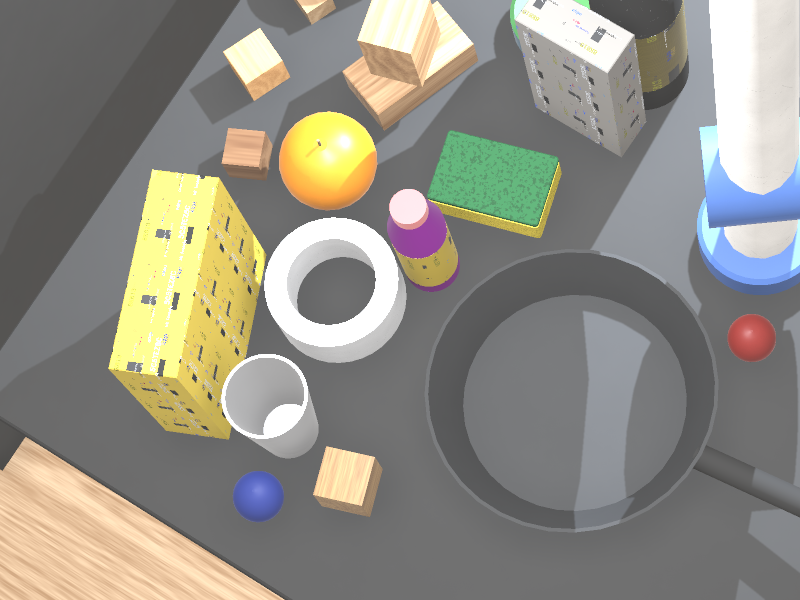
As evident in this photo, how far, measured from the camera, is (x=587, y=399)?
2.02 m

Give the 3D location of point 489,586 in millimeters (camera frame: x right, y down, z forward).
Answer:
(73, 234, 1991)

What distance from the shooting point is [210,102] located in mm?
2160

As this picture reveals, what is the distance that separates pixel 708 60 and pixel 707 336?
0.27m

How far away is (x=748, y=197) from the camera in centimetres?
186.9

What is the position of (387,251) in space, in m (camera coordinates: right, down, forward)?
(-0.010, -0.041, 2.041)

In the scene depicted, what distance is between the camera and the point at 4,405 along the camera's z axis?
2.10 meters

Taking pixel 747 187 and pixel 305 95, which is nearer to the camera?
pixel 747 187

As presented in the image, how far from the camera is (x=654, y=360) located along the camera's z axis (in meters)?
2.02

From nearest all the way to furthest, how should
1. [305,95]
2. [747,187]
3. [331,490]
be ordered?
[747,187] → [331,490] → [305,95]

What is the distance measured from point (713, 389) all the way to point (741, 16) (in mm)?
442

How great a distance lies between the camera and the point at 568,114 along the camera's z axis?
207.2 cm

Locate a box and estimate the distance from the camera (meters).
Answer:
(583, 71), 1.946 meters

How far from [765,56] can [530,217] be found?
1.372 feet

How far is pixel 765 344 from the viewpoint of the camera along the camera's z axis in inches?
78.14

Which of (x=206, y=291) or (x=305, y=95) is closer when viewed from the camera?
(x=206, y=291)

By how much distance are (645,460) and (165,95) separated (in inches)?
35.33

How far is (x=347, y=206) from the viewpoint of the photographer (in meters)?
2.11
